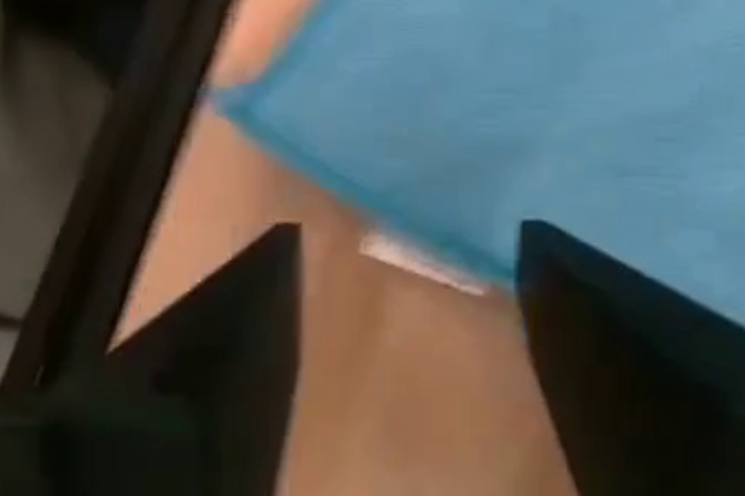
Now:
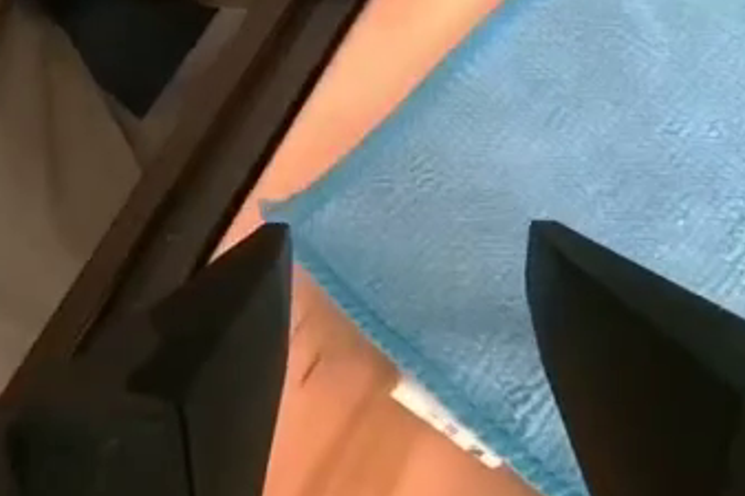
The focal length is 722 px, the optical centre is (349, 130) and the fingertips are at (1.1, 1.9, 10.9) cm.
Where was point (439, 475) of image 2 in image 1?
[421, 314]
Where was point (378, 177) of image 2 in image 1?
[317, 58]
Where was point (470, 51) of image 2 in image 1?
out of view
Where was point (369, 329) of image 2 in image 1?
[338, 190]
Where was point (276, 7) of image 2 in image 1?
out of view
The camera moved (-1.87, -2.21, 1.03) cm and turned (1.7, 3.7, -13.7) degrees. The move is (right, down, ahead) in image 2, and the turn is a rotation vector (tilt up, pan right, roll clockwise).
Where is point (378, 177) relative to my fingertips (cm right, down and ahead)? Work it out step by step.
Same point in image 1: (317, 58)
Lens distortion: small
Corrected for the turn = (317, 58) rotated by (-1.7, -3.7, 13.7) degrees = (286, 68)
Shift in y = 68 - 177 = -109 px
Pixels from centre = 68 - 130 = -62 px
Depth = (focal length * move down - pixels from centre * move ahead) / shift = (722 * (-2.21) - (-62) * 1.03) / (-109) = (-1595.62 - (-63.86)) / (-109) = -1531.76 / (-109) = 14.1 cm
Right of the camera = (x - centre x) * depth / focal length = (378 - 349) * 14.1 / 722 = 0.6 cm
Down from the camera = (y - centre y) * depth / focal length = (177 - 130) * 14.1 / 722 = 0.9 cm
From the fingertips = (right, down, depth) - fingertips = (0.6, 0.9, 14.1) - (1.1, 1.9, 10.9) = (-0.5, -1.0, 3.2) cm
Between the fingers? no
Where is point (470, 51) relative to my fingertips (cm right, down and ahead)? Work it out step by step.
Same point in image 1: out of view, so can't triangulate
Depth by eye: about 14.5 cm
Right of the camera = (x - centre x) * depth / focal length = (470 - 349) * 14.5 / 722 = 2.4 cm
Down from the camera = (y - centre y) * depth / focal length = (51 - 130) * 14.5 / 722 = -1.6 cm
From the fingertips = (right, down, depth) - fingertips = (2.4, -1.6, 14.5) - (1.1, 1.9, 10.9) = (1.3, -3.5, 3.6) cm
Between the fingers? no
